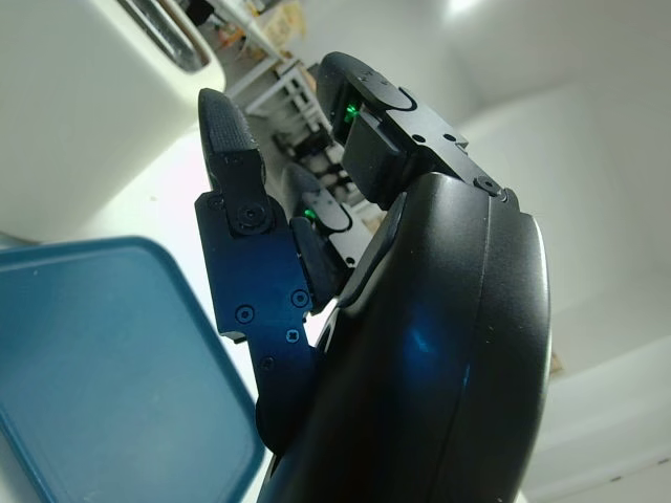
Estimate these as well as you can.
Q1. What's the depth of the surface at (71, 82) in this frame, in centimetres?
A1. 15.6 centimetres

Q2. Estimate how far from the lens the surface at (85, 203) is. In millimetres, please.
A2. 209 millimetres

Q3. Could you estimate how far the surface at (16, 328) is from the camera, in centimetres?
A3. 17.9 centimetres

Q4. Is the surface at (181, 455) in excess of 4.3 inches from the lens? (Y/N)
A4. Y

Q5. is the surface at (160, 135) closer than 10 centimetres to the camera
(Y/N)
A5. N

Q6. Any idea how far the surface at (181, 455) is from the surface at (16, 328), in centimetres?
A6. 13.6 centimetres

